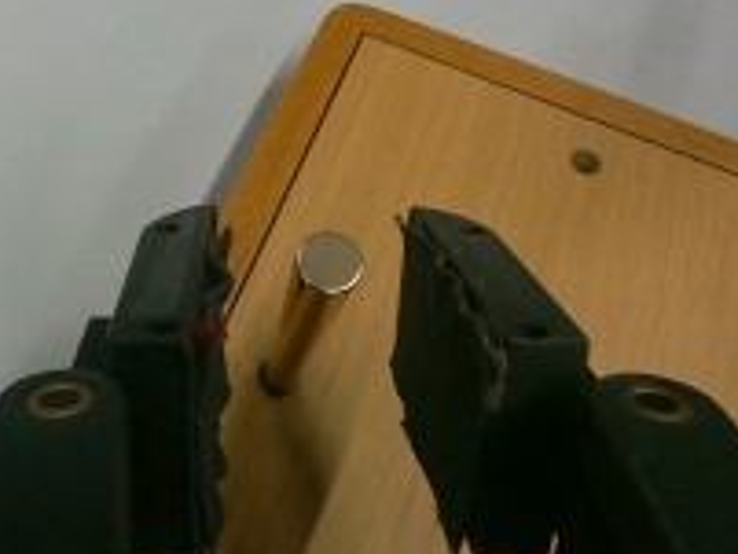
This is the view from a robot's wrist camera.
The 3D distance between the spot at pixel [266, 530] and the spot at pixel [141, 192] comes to 7.9cm.
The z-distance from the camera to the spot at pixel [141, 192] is 16.3cm.
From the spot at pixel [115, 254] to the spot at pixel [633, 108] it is 10.9cm.
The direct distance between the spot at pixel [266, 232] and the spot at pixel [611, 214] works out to 6.5cm.
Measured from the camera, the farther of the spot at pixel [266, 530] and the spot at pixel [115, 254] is the spot at pixel [115, 254].
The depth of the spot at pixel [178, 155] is 16.8cm.
